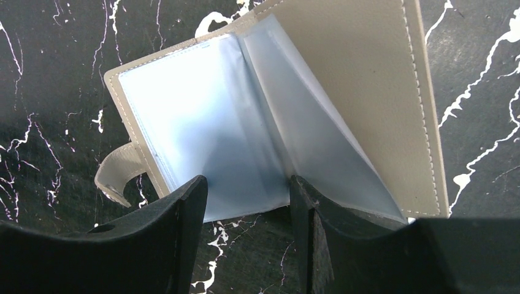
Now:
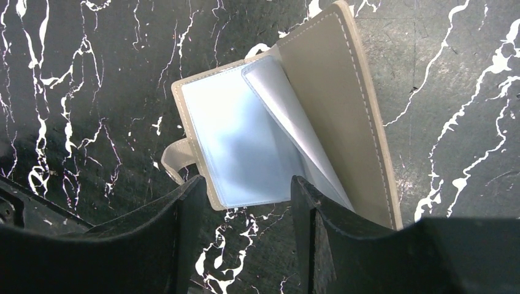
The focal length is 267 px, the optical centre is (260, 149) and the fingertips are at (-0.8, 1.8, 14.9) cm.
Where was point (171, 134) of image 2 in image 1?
[116, 131]
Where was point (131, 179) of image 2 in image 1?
[76, 185]
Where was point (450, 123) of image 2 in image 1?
[452, 108]
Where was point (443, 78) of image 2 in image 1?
[446, 50]
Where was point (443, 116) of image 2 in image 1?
[444, 100]
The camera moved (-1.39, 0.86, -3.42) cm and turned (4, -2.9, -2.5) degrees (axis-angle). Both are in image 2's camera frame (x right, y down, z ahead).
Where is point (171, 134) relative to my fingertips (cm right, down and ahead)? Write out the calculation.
Same point in image 1: (116, 131)
Lens distortion: small
Corrected for the turn = (116, 131) rotated by (-4, 2.9, 2.5) degrees = (134, 144)
Parallax in x = 134 - 171 = -37 px
Pixels from centre = 134 - 260 = -126 px
Depth = (focal length * move right - pixels from centre * move ahead) / parallax = (267 * (-1.39) - (-126) * (-3.42)) / (-37) = (-371.13 - 430.92) / (-37) = -802.05 / (-37) = 21.7 cm
Right of the camera = (x - centre x) * depth / focal length = (171 - 260) * 21.7 / 267 = -7.2 cm
Down from the camera = (y - centre y) * depth / focal length = (134 - 149) * 21.7 / 267 = -1.2 cm
Offset = (right, down, depth) - fingertips = (-7.2, -1.2, 21.7) - (-0.8, 1.8, 14.9) = (-6.4, -3.0, 6.8) cm
Would the fingertips close on that exact spot? no
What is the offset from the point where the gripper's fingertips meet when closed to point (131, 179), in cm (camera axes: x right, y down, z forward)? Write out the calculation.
Same point in image 1: (76, 185)
Lens distortion: small
Corrected for the turn = (76, 185) rotated by (-4, 2.9, 2.5) degrees = (92, 195)
Parallax in x = 92 - 131 = -39 px
Pixels from centre = 92 - 260 = -168 px
Depth = (focal length * move right - pixels from centre * move ahead) / parallax = (267 * (-1.39) - (-168) * (-3.42)) / (-39) = (-371.13 - 574.56) / (-39) = -945.69 / (-39) = 24.2 cm
Right of the camera = (x - centre x) * depth / focal length = (131 - 260) * 24.2 / 267 = -11.7 cm
Down from the camera = (y - centre y) * depth / focal length = (179 - 149) * 24.2 / 267 = 2.7 cm
Offset = (right, down, depth) - fingertips = (-11.7, 2.7, 24.2) - (-0.8, 1.8, 14.9) = (-10.9, 0.9, 9.3) cm
Would the fingertips close on that exact spot? no
